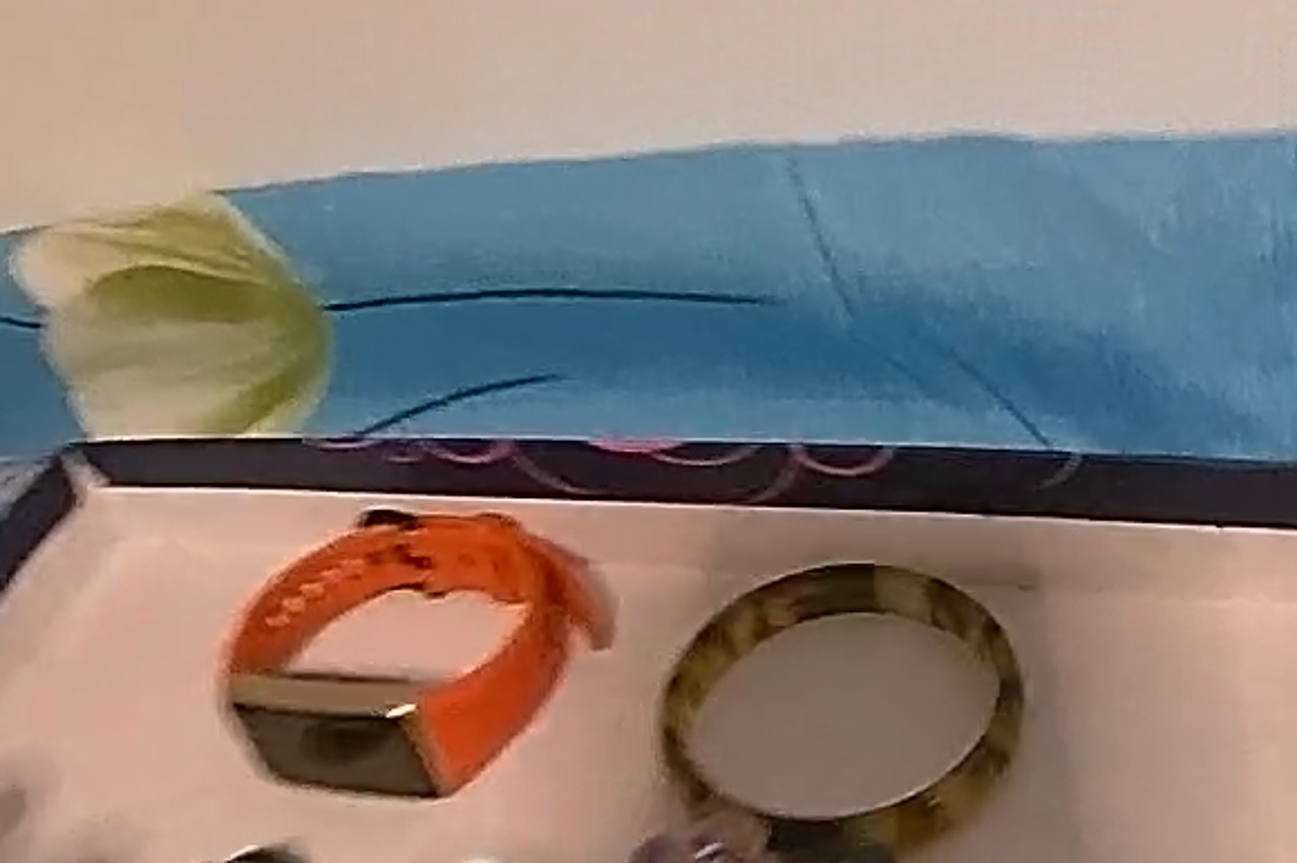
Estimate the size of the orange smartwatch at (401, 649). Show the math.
Real size: about 6.6 cm
Edges: (277, 774), (524, 527)
Size in the image = sqrt((524 - 277)^2 + (774 - 527)^2) = 349 px
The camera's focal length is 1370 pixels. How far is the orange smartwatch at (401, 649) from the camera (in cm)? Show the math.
Distance = focal length * real size / size in the image = 1370 * 6.6 / 349 = 25.9 cm
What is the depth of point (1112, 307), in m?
0.276
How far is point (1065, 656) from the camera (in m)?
0.229
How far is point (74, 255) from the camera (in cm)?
39.3
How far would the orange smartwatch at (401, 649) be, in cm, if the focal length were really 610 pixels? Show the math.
Distance = focal length * real size / size in the image = 610 * 6.6 / 349 = 11.5 cm
